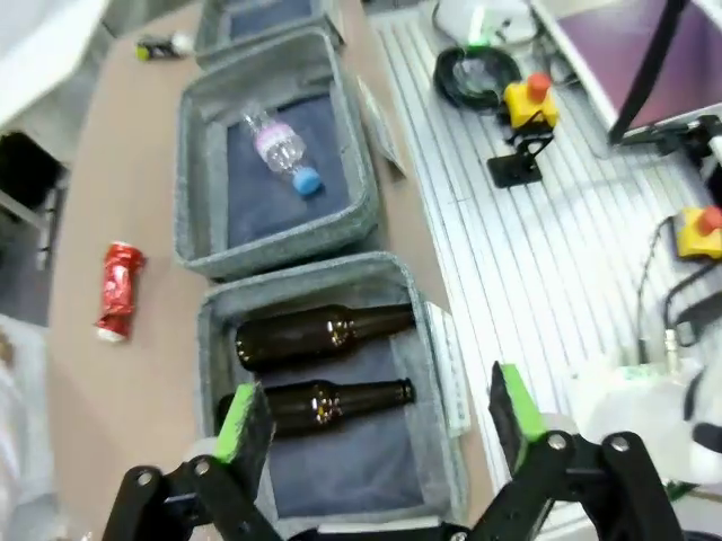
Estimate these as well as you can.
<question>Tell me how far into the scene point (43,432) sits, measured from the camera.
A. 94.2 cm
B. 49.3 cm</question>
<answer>B.</answer>
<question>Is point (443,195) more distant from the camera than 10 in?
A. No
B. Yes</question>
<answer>B.</answer>
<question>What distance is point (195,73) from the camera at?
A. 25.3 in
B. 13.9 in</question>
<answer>A.</answer>
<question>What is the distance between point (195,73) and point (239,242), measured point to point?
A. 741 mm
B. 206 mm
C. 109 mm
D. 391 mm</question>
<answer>D.</answer>
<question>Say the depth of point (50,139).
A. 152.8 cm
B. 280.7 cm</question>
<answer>A.</answer>
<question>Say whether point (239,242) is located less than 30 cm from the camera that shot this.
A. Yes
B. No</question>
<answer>B.</answer>
